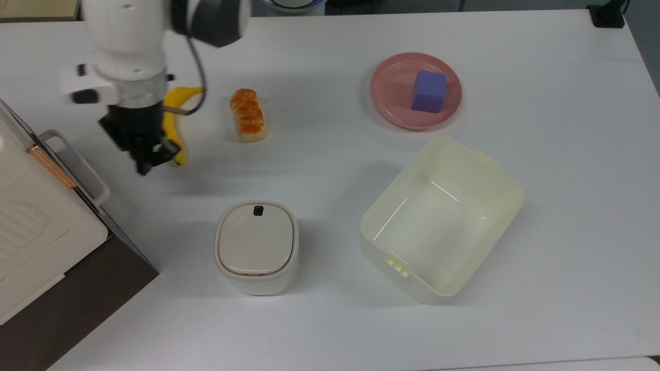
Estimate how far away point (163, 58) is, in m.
0.577
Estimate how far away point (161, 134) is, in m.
0.673
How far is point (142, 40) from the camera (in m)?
0.518
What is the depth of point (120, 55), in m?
0.525
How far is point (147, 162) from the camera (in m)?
0.727
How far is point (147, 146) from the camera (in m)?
0.684
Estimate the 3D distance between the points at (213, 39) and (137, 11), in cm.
11.5
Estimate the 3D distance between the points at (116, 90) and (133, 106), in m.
0.030
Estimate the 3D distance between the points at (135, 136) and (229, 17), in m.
0.240
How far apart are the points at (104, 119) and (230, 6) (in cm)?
27.7
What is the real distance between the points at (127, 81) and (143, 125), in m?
0.087
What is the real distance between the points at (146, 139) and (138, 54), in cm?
17.0
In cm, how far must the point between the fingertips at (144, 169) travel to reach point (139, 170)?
1.2
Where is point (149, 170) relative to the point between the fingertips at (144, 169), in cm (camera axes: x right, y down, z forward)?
1.3, 0.1, -1.4
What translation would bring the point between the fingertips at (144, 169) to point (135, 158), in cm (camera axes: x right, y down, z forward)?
0.0, -1.6, -3.4
